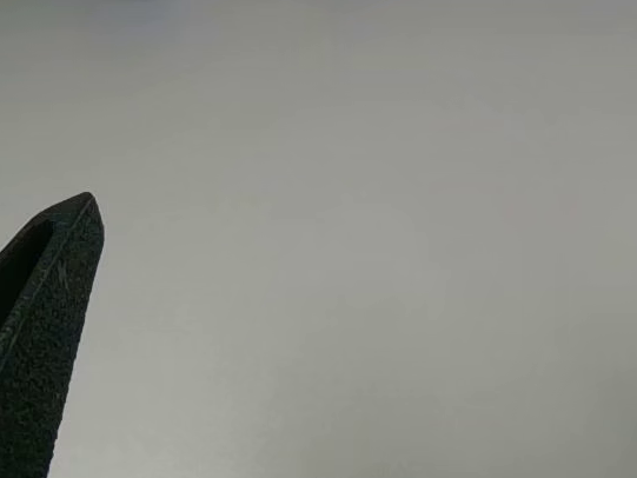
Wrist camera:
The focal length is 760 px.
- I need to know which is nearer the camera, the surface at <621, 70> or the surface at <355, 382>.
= surface at <355, 382>
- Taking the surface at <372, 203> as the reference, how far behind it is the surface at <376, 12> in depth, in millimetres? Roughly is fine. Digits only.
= 132
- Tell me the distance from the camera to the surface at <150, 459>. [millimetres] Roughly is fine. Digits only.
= 244
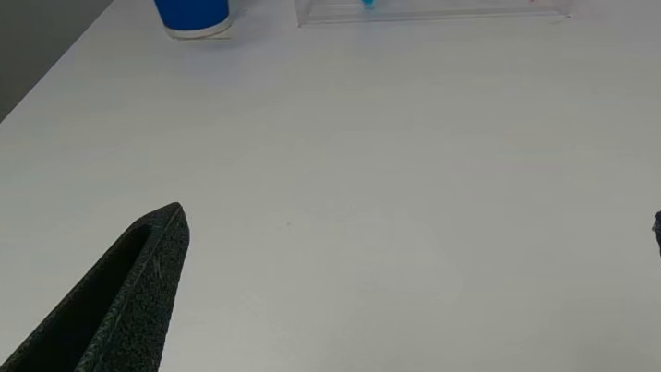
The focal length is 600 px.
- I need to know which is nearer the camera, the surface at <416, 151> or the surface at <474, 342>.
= surface at <474, 342>
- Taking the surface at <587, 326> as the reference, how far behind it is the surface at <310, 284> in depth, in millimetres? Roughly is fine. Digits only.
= 40
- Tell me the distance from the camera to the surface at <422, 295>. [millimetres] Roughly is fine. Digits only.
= 275
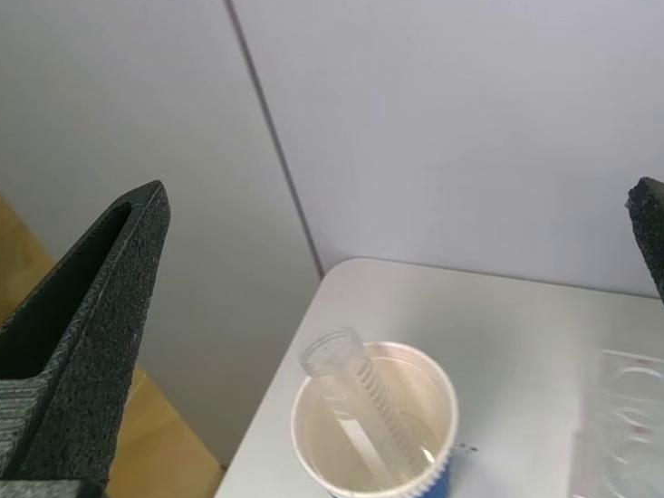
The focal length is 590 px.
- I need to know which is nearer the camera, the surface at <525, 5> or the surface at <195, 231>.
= surface at <525, 5>
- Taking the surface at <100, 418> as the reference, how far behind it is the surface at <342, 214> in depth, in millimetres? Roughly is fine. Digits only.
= 373
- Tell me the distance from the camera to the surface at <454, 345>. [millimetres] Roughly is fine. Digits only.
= 416
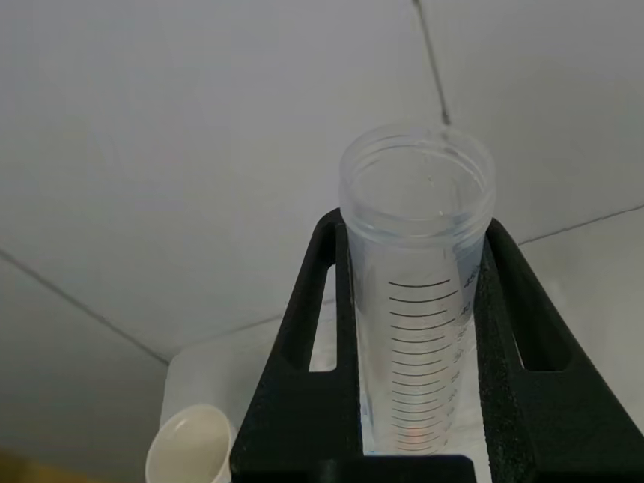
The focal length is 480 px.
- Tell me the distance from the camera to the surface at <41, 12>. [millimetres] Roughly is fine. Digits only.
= 308
